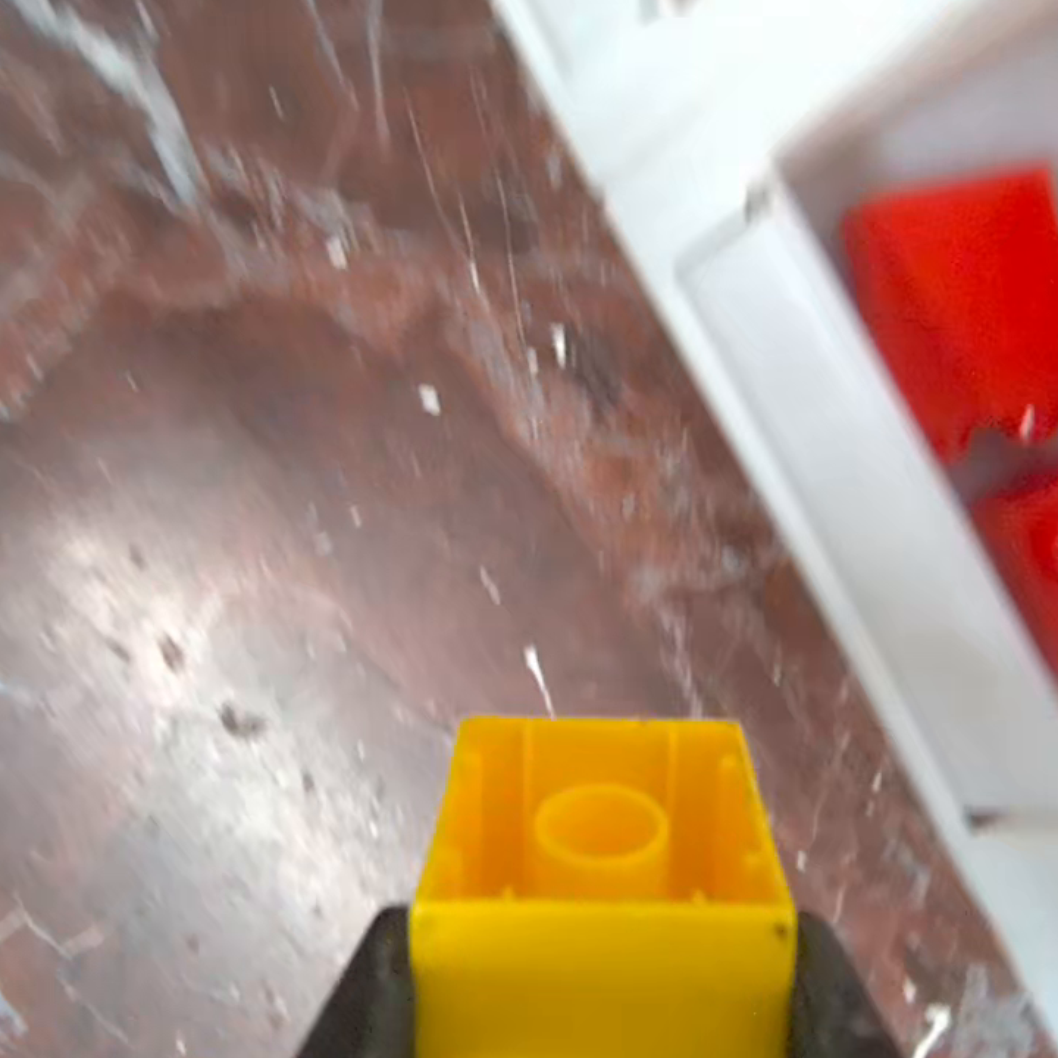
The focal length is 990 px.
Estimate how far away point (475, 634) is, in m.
0.184
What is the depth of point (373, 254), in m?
0.184
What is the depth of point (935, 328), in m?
0.162
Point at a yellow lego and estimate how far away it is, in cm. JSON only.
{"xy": [607, 922], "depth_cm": 8.1}
